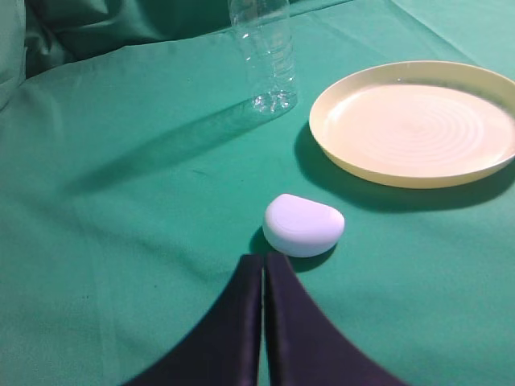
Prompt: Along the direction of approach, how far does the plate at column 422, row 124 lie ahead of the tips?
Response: About 0.260 meters.

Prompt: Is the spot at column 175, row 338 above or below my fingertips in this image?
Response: In the image, the spot at column 175, row 338 is below the fingertips.

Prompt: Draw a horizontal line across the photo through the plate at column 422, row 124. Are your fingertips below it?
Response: Yes.

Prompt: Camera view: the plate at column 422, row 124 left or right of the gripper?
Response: Should be right.

